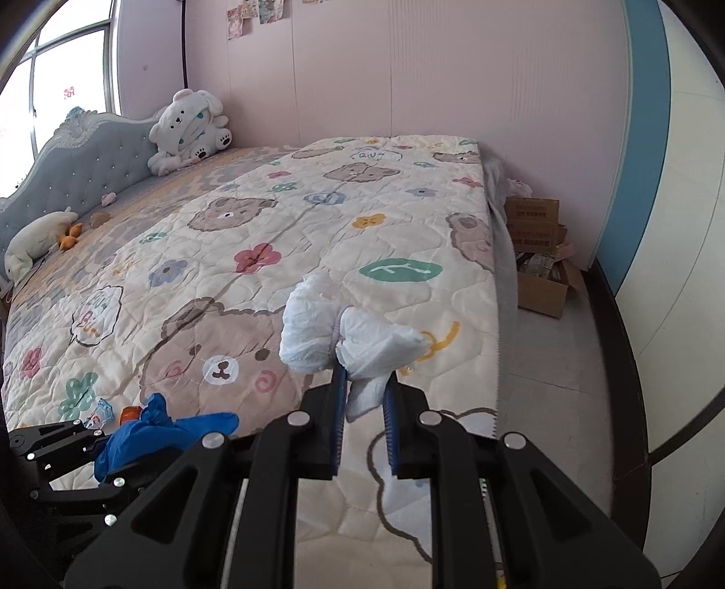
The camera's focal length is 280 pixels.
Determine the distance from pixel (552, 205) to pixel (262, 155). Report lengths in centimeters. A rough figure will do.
about 146 cm
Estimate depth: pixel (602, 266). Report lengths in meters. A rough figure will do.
about 1.01 m
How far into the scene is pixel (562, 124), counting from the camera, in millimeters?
about 859 mm
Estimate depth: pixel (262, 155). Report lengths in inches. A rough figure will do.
about 52 in
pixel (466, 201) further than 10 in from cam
yes
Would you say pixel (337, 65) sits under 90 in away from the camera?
yes
